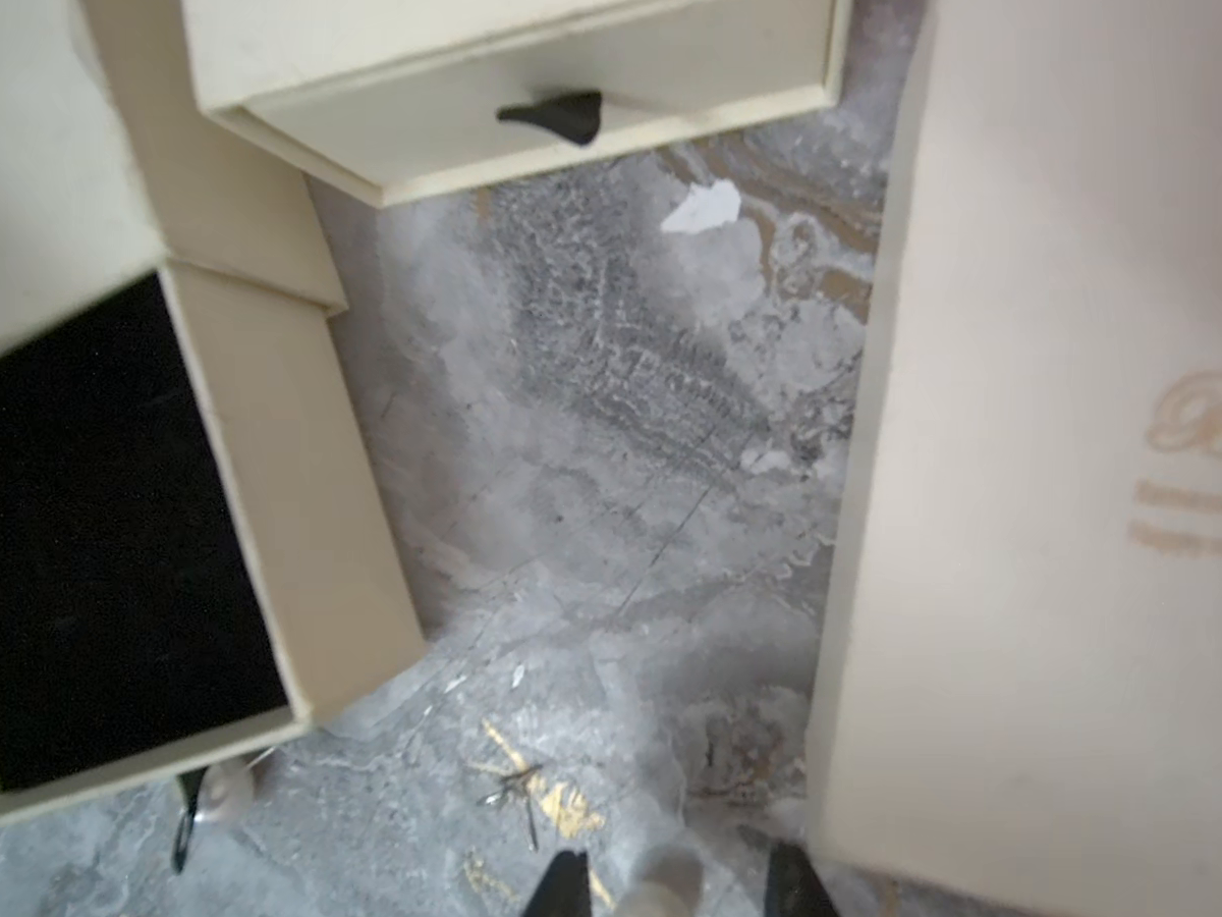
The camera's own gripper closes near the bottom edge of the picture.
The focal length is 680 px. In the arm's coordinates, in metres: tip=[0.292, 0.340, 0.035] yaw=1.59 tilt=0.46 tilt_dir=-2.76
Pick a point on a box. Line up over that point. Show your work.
Box: at (380, 22)
Spot straight below the gripper: (710, 818)
Offset right in the image ≈ -0.034 m
Offset up in the image ≈ 0.103 m
Image right, in the arm's axes = (cos(yaw), sin(yaw)) = (cos(1.59), sin(1.59)) = (-0.019, 1.000)
Image up, in the arm's axes = (-sin(yaw), cos(yaw)) = (-1.000, -0.019)
Move = offset right × image right + offset up × image up = -0.034 × (-0.019, 1.000) + 0.103 × (-1.000, -0.019) = (-0.102, -0.036) m
New position = tip + move = (0.292, 0.340) + (-0.102, -0.036) = (0.190, 0.304) m
Distance to move = √((-0.102)² + (-0.036)²) = 0.108 m
Lined up already (within 0.02 m)? 0.108 ≥ 0.02, so no
